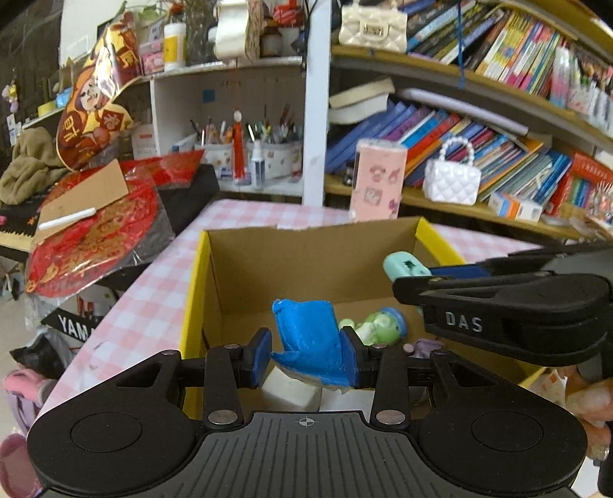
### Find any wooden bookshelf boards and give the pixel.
(479, 77)

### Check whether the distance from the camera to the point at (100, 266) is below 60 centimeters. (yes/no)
yes

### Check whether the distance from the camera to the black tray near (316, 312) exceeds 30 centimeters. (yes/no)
black tray not visible

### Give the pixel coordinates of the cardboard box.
(307, 261)

